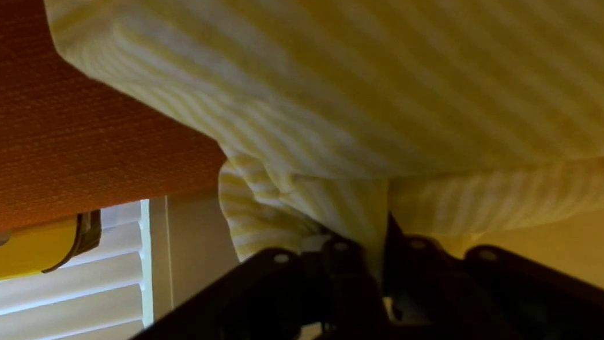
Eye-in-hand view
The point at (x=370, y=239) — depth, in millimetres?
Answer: approx. 136 millimetres
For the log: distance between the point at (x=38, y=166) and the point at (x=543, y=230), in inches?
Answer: approx. 10.3 inches
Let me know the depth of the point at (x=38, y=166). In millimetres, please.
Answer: approx. 177 millimetres
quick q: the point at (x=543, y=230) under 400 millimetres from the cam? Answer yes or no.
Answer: yes
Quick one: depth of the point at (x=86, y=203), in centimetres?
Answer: approx. 20.3 centimetres
